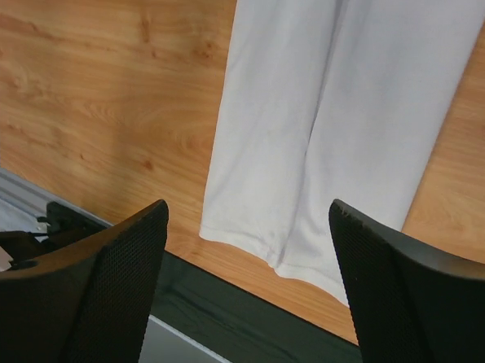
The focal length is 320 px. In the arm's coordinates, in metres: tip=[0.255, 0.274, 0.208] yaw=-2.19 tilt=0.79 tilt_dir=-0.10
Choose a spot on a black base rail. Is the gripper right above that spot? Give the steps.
Black base rail: at (240, 315)
Where the gripper would land: (333, 153)
Offset right in the image ≈ -0.109 m
Offset up in the image ≈ -0.220 m
Image right, in the arm's axes = (cos(yaw), sin(yaw)) = (cos(-2.19), sin(-2.19)) = (-0.580, -0.814)
Image up, in the arm's axes = (-sin(yaw), cos(yaw)) = (0.814, -0.580)
Move = offset right * image right + offset up * image up = -0.109 * (-0.580, -0.814) + (-0.220) * (0.814, -0.580) = (-0.116, 0.216) m
Target = tip + move = (0.255, 0.274) + (-0.116, 0.216) = (0.139, 0.490) m
Length of the move = sqrt((-0.116)^2 + 0.216^2) = 0.245 m
Lined up (within 0.02 m)? 0.245 >= 0.02, so no
